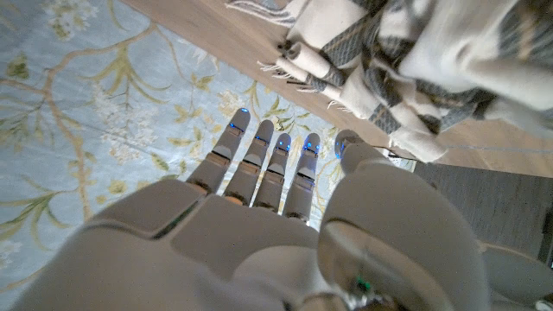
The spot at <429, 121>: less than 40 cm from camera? Yes.
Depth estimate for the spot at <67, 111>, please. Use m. The spot at <67, 111> sits about 0.367 m away.
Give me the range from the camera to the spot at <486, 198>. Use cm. Its depth is about 145.1 cm.
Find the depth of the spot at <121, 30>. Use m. It's roughly 0.391 m from the lens.
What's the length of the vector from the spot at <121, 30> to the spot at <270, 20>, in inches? roughly 13.0 in
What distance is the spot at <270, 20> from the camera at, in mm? Its depth is about 284 mm.
